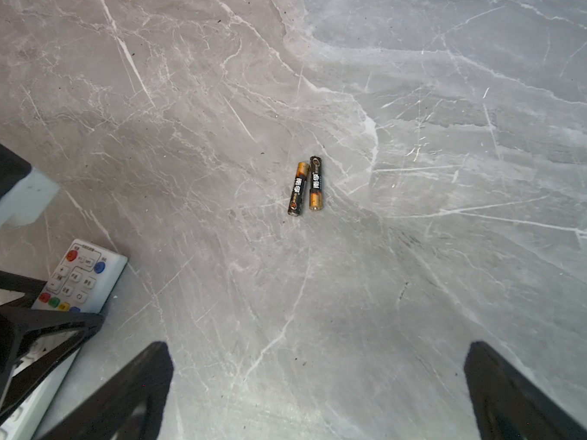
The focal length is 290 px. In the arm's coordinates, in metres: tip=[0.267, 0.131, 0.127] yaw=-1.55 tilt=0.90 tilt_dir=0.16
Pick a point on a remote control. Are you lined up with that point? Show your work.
Remote control: at (82, 275)
Going straight down, the gripper lands at: (347, 341)
Offset right in the picture ≈ -0.210 m
Offset up in the picture ≈ 0.044 m
Picture right, in the arm's axes = (cos(yaw), sin(yaw)) = (cos(-1.55), sin(-1.55)) = (0.021, -1.000)
Picture up, in the arm's axes = (-sin(yaw), cos(yaw)) = (1.000, 0.021)
Move = offset right × picture right + offset up × picture up = -0.210 × (0.021, -1.000) + 0.044 × (1.000, 0.021) = (0.040, 0.211) m
Target = tip + move = (0.267, 0.131) + (0.040, 0.211) = (0.307, 0.342) m
Length of the move = √(0.040² + 0.211²) = 0.215 m
Lined up (within 0.02 m)? 0.215 ≥ 0.02, so no
